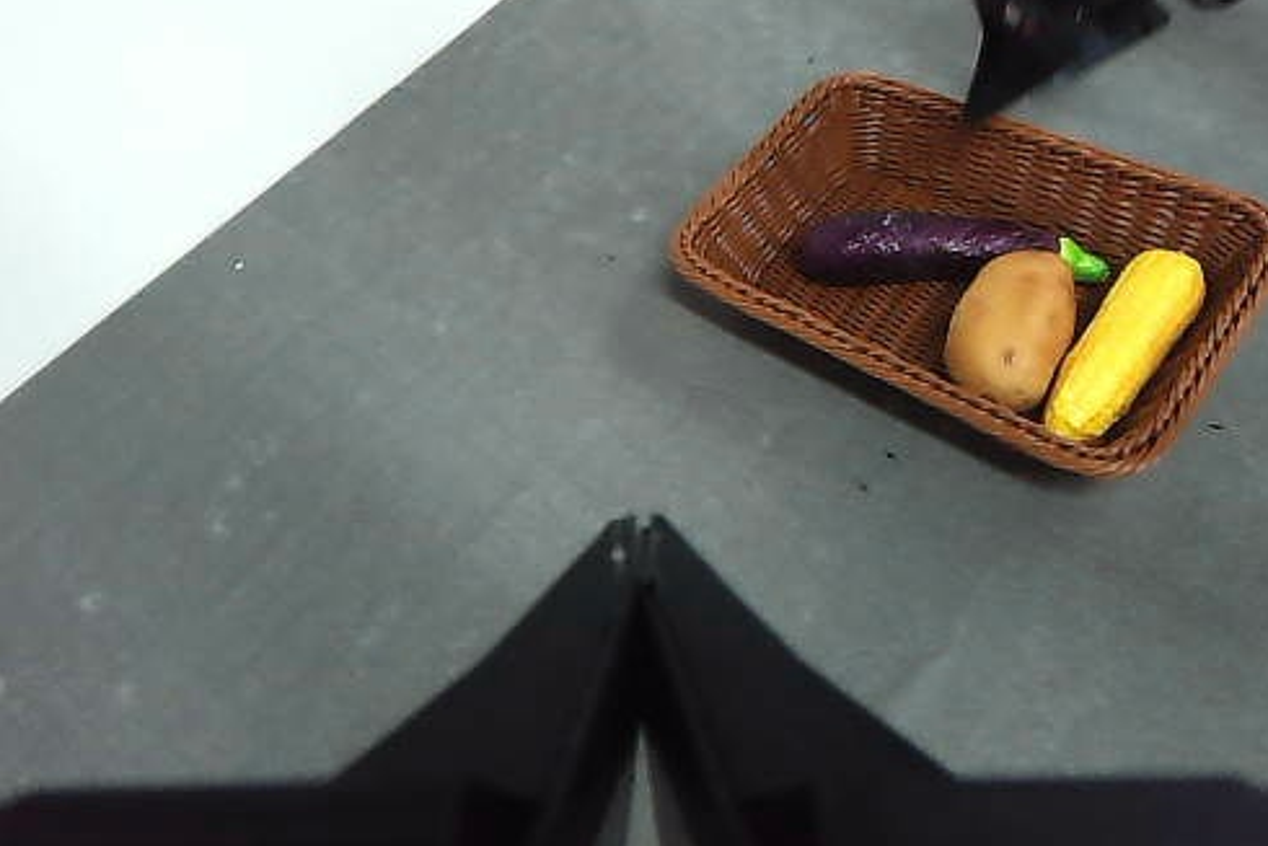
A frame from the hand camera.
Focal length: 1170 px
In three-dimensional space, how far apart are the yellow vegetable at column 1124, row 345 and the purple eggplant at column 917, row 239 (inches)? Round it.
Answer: about 5 inches
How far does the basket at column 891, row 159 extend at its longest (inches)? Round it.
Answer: about 11 inches
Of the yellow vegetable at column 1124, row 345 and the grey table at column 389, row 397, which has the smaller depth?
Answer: the yellow vegetable
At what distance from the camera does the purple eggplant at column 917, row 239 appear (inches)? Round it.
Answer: about 26 inches
